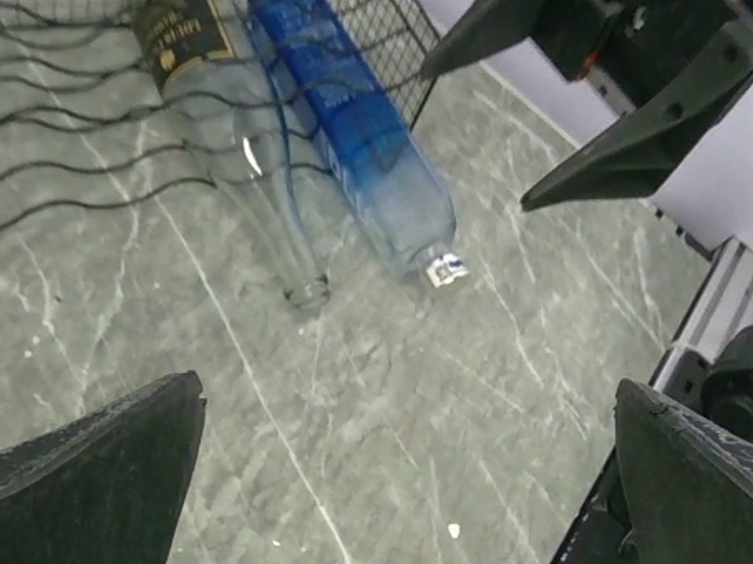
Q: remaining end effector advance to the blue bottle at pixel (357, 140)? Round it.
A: 15in
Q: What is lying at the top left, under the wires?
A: A clear glass bottle
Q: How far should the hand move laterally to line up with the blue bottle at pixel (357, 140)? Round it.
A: 2in to the left
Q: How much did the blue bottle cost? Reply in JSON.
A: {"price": null, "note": "can't tell from the photo"}
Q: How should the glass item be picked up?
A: Grip it gently around its body and lift it slowly clear of the wires so it doesn't crack.
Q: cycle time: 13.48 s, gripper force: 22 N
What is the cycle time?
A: The cycle time is 13.48 s.
